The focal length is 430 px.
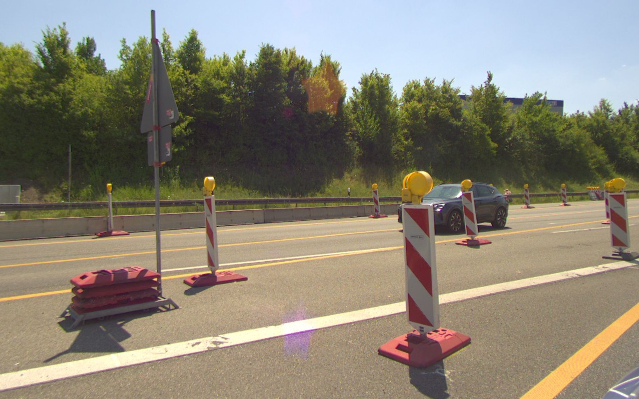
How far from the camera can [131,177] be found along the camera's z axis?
2455 cm

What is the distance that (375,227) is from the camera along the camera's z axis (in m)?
14.7

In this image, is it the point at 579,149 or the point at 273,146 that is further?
the point at 579,149

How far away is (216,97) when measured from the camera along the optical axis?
101 feet

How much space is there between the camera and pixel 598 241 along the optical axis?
1123 centimetres

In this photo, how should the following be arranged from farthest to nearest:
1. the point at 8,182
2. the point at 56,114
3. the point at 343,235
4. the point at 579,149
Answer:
the point at 579,149
the point at 56,114
the point at 8,182
the point at 343,235

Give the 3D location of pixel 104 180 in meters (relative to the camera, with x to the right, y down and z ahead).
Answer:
(-12.49, -1.06, 23.90)

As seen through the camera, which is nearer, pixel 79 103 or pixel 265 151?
pixel 79 103

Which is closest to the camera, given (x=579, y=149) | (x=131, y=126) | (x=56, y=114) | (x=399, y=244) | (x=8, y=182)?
(x=399, y=244)

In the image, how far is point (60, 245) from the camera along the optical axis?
10177mm

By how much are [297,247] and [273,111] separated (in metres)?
22.1

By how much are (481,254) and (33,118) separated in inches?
966

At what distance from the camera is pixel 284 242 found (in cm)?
1078

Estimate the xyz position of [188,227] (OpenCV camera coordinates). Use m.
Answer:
(-4.56, 0.95, 14.59)

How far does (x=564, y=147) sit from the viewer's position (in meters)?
51.9

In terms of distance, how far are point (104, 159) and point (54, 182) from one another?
3.31 m

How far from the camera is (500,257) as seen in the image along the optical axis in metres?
8.75

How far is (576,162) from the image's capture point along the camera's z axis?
51.9 m

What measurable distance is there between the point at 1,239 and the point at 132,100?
2091 centimetres

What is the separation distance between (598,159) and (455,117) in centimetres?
2576

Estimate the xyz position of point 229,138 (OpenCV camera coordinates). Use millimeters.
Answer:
(-6575, -4250, 30484)

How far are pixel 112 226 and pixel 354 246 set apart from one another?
310 inches

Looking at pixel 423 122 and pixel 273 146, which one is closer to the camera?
pixel 273 146
